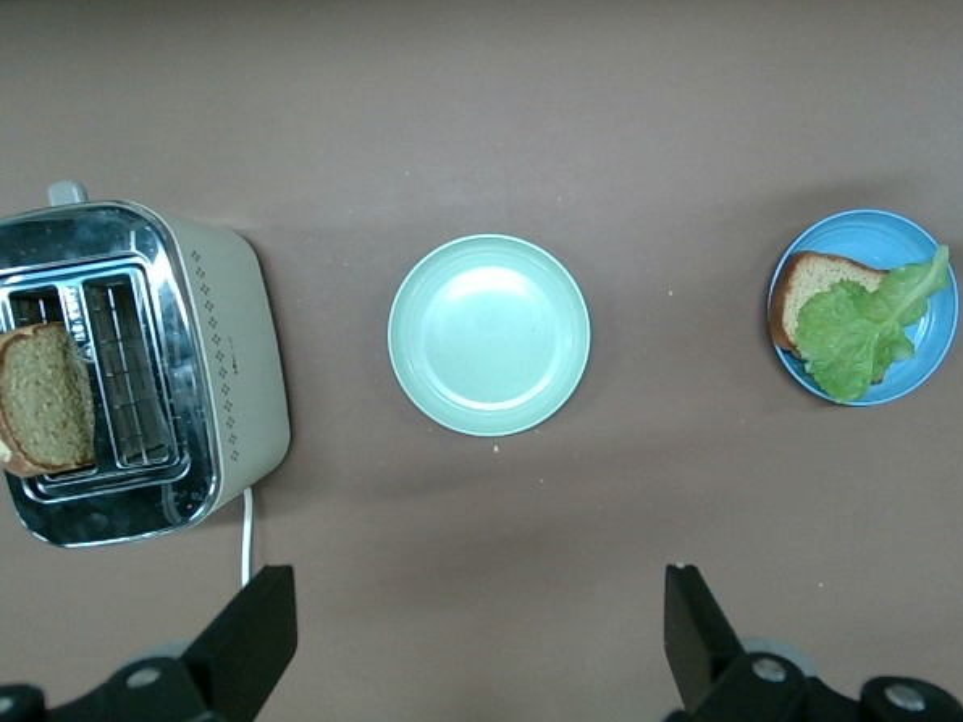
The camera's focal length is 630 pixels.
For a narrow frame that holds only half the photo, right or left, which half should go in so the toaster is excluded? right
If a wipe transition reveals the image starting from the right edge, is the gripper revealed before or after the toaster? before
